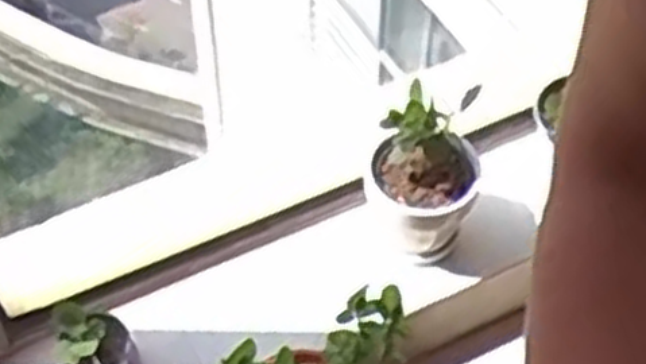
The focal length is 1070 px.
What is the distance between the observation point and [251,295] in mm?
1377

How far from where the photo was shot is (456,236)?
1.369m

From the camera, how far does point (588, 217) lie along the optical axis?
38.0 centimetres

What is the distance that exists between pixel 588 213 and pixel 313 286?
1.042 m

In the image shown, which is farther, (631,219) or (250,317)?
(250,317)

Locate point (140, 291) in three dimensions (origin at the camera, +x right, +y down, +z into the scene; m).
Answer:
(-0.227, 0.137, 1.311)

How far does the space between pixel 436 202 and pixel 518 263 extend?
15.5 cm

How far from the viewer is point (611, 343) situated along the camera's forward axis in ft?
1.236

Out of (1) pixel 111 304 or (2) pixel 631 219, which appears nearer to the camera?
(2) pixel 631 219

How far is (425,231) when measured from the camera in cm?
128.3

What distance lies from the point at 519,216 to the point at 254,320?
14.53 inches

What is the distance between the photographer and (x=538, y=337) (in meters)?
0.378

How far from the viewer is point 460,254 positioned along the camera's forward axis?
53.93 inches

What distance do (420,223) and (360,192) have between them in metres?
0.146

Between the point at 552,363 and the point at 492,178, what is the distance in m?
1.059

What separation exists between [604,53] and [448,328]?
3.498ft

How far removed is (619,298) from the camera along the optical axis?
0.377m

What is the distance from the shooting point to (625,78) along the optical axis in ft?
1.199

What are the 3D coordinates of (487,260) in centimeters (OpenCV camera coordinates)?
(20.9, 10.1, 136.8)

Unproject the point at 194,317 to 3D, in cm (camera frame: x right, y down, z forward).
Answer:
(-16.4, 17.4, 135.2)
